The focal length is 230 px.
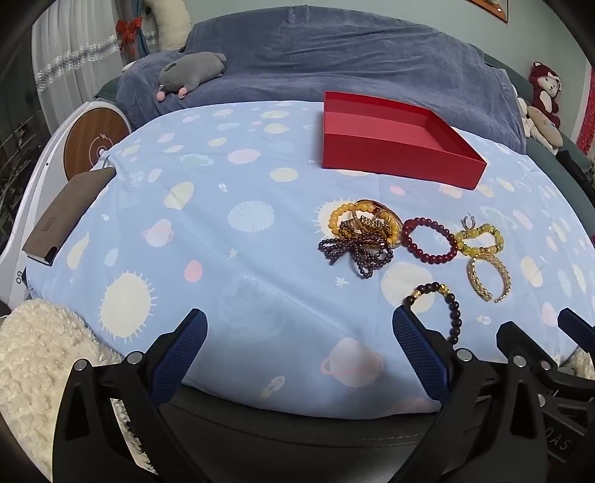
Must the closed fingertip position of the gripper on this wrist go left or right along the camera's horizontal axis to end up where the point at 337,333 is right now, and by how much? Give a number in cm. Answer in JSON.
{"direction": "right", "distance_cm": 2.7}

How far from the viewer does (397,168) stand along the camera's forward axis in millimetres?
262

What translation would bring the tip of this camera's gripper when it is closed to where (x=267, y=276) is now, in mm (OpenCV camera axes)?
(-24, -7, 46)

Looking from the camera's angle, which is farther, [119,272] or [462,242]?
[462,242]

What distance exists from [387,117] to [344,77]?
0.727m

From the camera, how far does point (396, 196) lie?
0.799ft

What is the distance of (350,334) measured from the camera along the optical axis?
0.146 m

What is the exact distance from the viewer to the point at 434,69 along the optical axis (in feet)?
2.809

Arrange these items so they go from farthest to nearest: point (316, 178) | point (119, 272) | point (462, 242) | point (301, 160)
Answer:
point (301, 160) > point (316, 178) > point (462, 242) > point (119, 272)

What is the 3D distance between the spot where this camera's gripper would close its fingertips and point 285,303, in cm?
3.4

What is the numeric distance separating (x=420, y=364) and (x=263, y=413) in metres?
0.100

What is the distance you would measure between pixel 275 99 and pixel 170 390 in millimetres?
1006

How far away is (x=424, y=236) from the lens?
20.5cm

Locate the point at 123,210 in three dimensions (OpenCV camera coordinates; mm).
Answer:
(-226, -40, 232)

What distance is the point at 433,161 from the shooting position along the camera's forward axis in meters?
0.245

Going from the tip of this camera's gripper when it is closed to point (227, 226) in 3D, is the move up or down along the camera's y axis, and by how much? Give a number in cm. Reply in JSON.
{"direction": "up", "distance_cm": 4.9}

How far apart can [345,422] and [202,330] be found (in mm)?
104

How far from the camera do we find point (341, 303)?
16.2cm

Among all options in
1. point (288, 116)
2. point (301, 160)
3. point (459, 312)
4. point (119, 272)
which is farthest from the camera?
point (288, 116)

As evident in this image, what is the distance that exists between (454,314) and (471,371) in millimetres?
122

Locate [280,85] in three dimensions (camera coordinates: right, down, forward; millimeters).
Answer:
(-74, -672, 816)

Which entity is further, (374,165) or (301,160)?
(301,160)

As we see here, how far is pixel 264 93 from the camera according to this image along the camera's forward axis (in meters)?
0.812

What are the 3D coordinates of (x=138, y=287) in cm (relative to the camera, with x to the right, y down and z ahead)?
(-14.2, 4.0, 16.5)

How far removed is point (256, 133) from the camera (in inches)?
13.95

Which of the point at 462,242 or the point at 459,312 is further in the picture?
the point at 462,242

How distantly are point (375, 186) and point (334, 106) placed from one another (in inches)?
10.46
